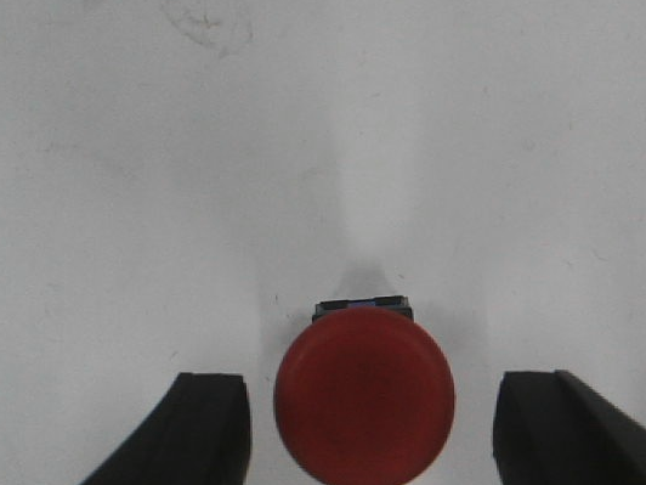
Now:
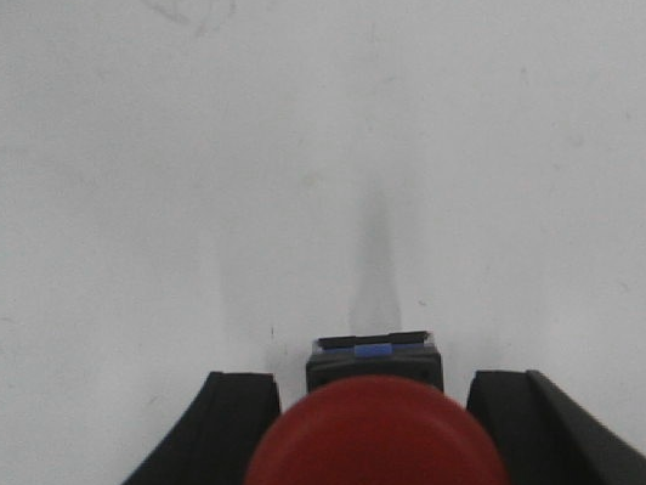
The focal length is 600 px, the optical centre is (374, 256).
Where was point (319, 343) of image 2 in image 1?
[321, 305]
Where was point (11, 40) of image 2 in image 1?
[69, 58]
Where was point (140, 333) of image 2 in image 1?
[167, 299]
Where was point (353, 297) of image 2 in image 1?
[344, 271]
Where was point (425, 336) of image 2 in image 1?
[402, 299]
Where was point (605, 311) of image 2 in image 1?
[552, 286]
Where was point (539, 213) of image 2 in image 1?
[498, 204]
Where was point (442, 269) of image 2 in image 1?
[418, 249]
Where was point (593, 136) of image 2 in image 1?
[541, 142]
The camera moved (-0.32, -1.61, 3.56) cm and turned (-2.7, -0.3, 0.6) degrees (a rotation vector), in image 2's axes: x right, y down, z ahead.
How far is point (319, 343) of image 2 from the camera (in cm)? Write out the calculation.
Match in image 1: (321, 305)
Lens distortion: small
With the camera's turn undone = (321, 305) rotated by (2.7, 0.3, -0.6) degrees = (325, 277)
Disparity in y = 277 - 343 = -66 px
Pixels from centre = 277 - 256 = 21 px
Depth = (focal length · move down - pixels from centre · move ahead) / disparity = (600 · (-1.61) - 21 · 3.56) / (-66) = (-966 - 74.76) / (-66) = -1040.76 / (-66) = 15.8 cm
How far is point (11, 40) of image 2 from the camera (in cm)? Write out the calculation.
Match in image 1: (69, 58)
Lens distortion: small
With the camera's turn undone = (69, 58) rotated by (2.7, 0.3, -0.6) degrees = (66, 30)
Disparity in x = 66 - 11 = 55 px
Pixels from centre = 66 - 374 = -308 px
Depth = (focal length · move right - pixels from centre · move ahead) / disparity = (600 · (-0.32) - (-308) · 3.56) / 55 = (-192 - (-1096.48)) / 55 = 904.48 / 55 = 16.4 cm
